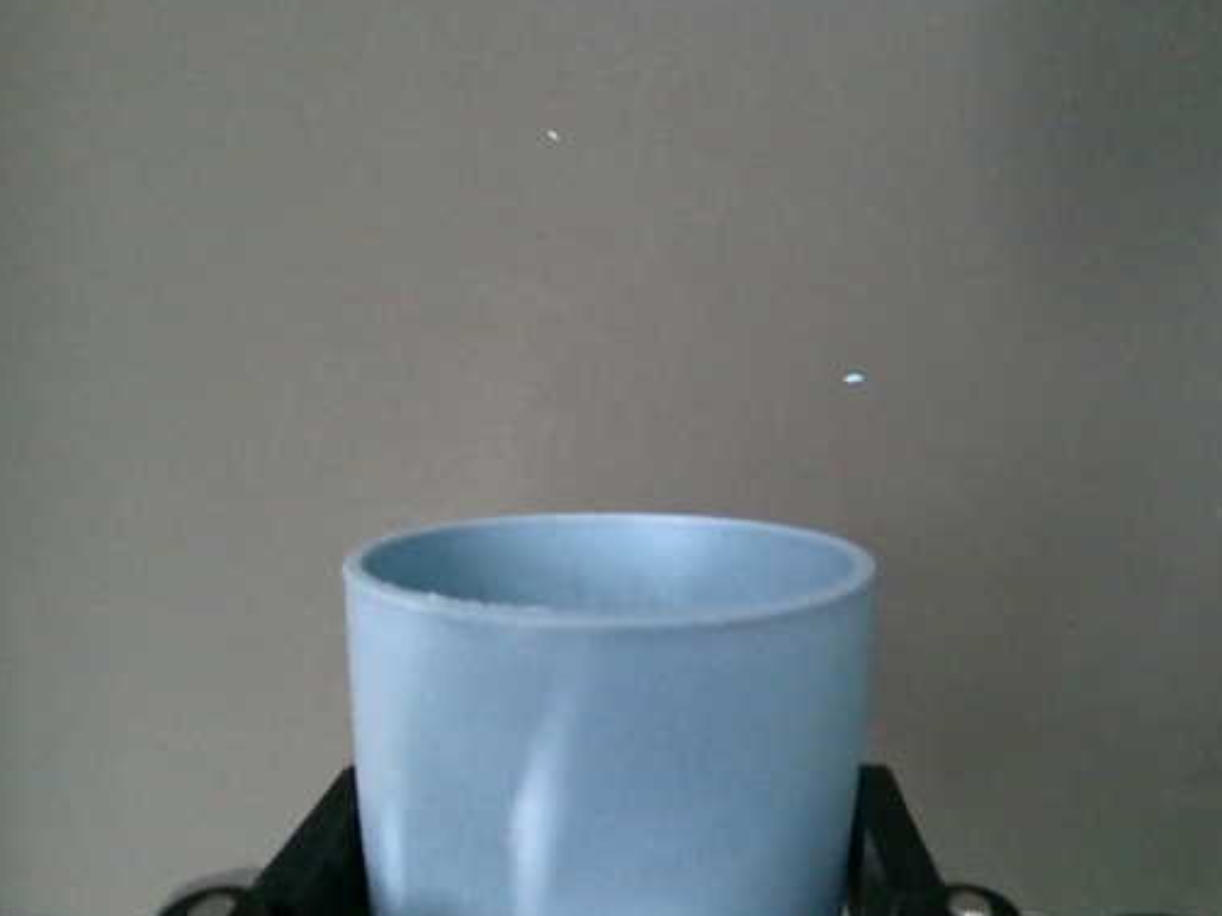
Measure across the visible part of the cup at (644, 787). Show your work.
Actual size ≈ 7.0 cm
Edge pixels: (358, 787), (853, 787)
Size in pixels = 853 - 358 = 495 px
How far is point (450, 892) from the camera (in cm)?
12.0
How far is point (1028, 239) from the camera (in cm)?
37.2
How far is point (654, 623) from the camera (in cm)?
10.9
